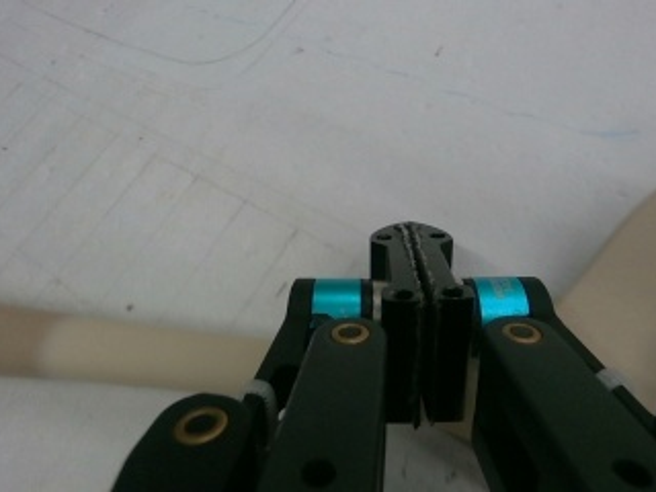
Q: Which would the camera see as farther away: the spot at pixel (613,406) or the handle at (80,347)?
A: handle at (80,347)
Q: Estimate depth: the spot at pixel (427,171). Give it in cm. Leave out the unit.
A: 12.2
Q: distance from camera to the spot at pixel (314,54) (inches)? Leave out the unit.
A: 5.9
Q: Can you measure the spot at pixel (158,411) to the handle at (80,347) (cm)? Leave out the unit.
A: 3.2
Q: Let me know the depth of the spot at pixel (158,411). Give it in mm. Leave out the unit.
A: 110
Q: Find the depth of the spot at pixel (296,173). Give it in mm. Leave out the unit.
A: 133
